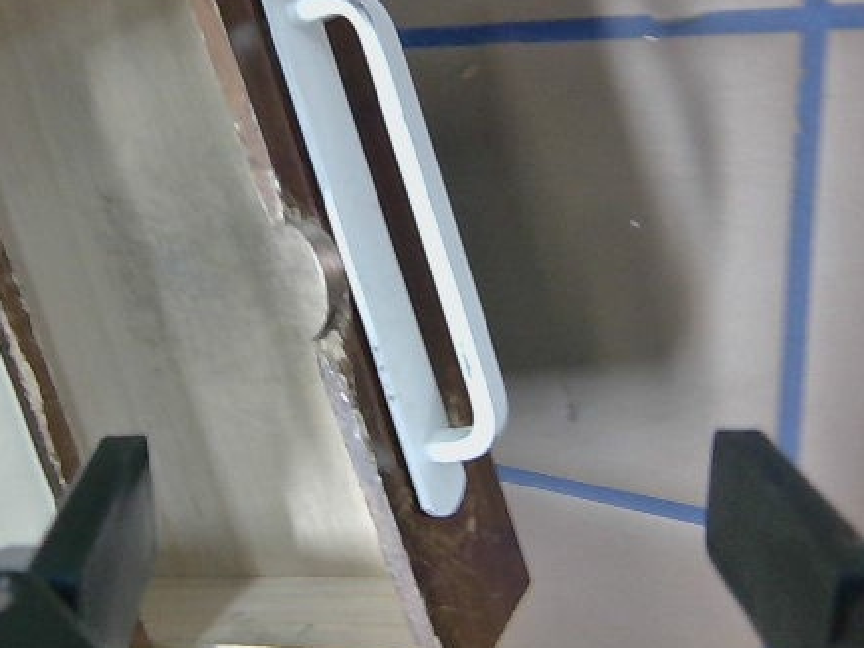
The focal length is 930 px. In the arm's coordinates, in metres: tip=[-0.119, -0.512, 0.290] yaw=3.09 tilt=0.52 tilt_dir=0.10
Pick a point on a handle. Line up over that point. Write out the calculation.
Handle: pixel (298, 8)
Going straight down, the gripper lands at: (727, 148)
Gap right in the image ≈ -0.112 m
Gap up in the image ≈ 0.065 m
Image right, in the arm's axes = (cos(yaw), sin(yaw)) = (cos(3.09), sin(3.09)) = (-0.999, 0.052)
Image up, in the arm's axes = (-sin(yaw), cos(yaw)) = (-0.052, -0.999)
Move = gap right * image right + gap up * image up = -0.112 * (-0.999, 0.052) + 0.065 * (-0.052, -0.999) = (0.109, -0.071) m
Target = tip + move = (-0.119, -0.512) + (0.109, -0.071) = (-0.010, -0.583) m
Length of the move = sqrt(0.109^2 + (-0.071)^2) = 0.130 m
Lined up before the move (within 0.02 m)? 0.130 >= 0.02, so no
